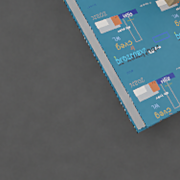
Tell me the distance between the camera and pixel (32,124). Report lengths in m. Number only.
0.240
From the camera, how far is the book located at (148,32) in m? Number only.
0.271
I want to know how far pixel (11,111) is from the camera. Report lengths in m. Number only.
0.240
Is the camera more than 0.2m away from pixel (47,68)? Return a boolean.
True
